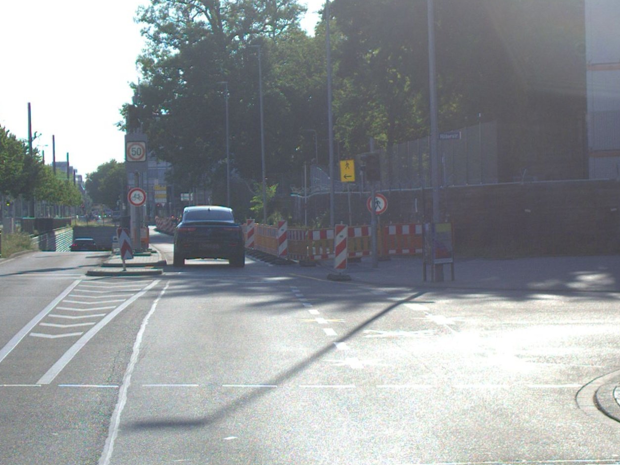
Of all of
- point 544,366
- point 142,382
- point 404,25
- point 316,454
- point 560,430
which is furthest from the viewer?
point 404,25

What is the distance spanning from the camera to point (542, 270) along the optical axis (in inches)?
1556

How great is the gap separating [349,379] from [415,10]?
53969 mm

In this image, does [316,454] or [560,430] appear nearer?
[316,454]

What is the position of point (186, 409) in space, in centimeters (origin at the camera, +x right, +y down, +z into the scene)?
(-97, 139, 1336)

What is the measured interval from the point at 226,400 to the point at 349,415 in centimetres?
126

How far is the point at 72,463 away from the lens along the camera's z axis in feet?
34.6

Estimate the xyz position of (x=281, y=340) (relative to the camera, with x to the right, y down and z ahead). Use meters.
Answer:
(-0.34, 1.28, 20.24)

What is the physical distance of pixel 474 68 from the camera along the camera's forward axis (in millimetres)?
75847

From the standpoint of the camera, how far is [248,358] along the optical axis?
58.6 ft

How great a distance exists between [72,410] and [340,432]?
8.25ft

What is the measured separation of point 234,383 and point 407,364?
8.48ft

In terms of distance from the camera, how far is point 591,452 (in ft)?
37.1

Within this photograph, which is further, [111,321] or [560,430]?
[111,321]

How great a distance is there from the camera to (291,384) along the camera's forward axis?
15.6 metres

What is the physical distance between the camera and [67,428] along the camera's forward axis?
12.3 metres

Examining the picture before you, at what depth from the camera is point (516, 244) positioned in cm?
4926

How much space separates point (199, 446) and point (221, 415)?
178cm

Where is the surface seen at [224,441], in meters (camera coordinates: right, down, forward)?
(-0.59, 1.42, 11.62)

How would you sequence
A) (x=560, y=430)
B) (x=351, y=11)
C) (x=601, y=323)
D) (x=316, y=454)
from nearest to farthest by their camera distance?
(x=316, y=454) → (x=560, y=430) → (x=601, y=323) → (x=351, y=11)

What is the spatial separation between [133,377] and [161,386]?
3.07 ft

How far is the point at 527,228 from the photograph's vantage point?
4927 cm

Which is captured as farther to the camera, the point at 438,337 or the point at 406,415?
the point at 438,337
